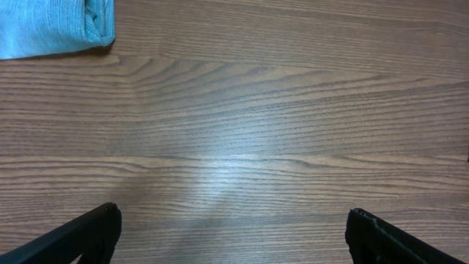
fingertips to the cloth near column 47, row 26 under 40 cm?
Yes
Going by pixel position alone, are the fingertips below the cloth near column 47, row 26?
Yes
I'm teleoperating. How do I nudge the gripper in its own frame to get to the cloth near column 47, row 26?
Left by 18.4 cm, up by 6.4 cm, forward by 18.3 cm
